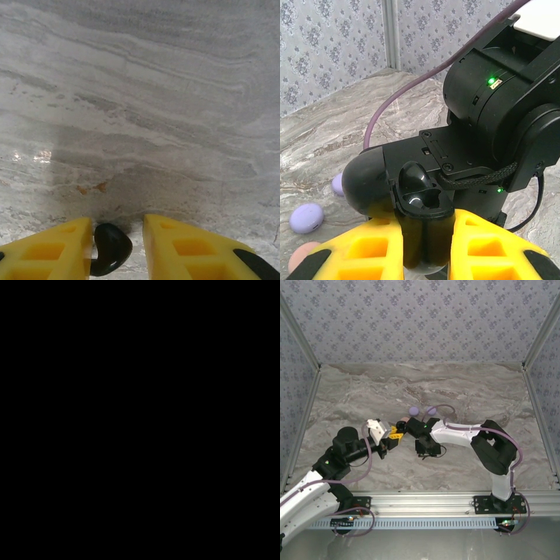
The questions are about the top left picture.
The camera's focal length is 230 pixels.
tip-to-black earbud seen at (112, 247) offset: Left 0.2 cm, down 0.0 cm and back 1.0 cm.
